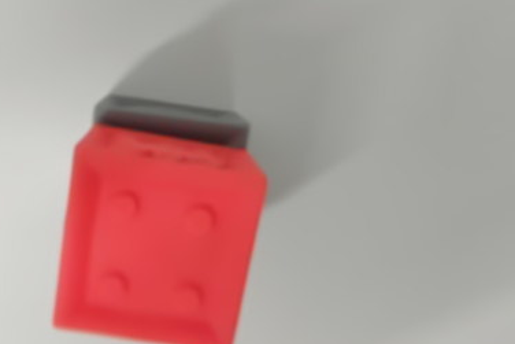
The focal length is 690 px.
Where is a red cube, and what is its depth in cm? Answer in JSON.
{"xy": [165, 207], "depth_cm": 19.5}
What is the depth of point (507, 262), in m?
0.307
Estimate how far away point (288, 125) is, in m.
0.291
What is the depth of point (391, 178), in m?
0.297
